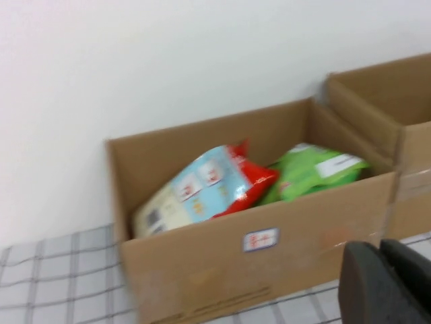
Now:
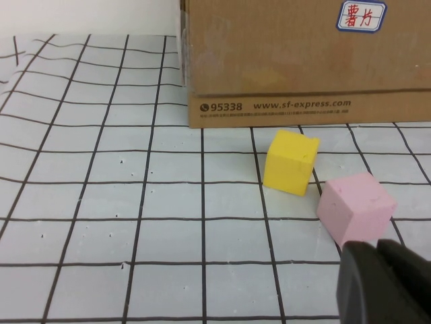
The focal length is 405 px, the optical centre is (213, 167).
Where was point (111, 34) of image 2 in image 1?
[59, 237]
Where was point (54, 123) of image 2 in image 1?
out of view
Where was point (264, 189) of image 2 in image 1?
out of view
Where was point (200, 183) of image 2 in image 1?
out of view
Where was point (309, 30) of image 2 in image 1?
[222, 259]
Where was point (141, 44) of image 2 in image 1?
[88, 241]
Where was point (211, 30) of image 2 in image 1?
[147, 280]
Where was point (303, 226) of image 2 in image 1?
out of view
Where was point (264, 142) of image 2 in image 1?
out of view
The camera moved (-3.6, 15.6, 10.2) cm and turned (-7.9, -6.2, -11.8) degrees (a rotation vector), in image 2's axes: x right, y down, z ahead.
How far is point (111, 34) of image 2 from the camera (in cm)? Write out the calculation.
Same point in image 1: (59, 237)
Lens distortion: small
With the camera's turn undone = (59, 237) rotated by (7.9, 6.2, 11.8) degrees = (103, 152)
Parallax in y = 152 - 34 = 118 px
Pixels from centre = 152 - 167 = -15 px
Depth = (focal length · move down - pixels from centre · move ahead) / parallax = (405 · 15.6 - (-15) · 10.2) / 118 = (6318 - (-153)) / 118 = 6471 / 118 = 54.8 cm
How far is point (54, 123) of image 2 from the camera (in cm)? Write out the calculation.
Same point in image 1: out of view, so can't triangulate
Depth ≈ 40.4 cm
